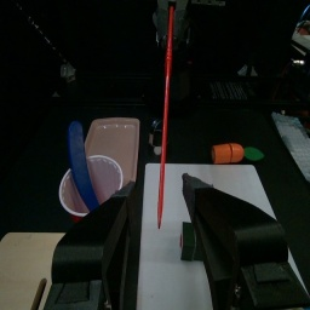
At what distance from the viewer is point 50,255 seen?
233 millimetres

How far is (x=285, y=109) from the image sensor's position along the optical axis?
611mm

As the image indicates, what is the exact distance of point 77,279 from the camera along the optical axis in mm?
62
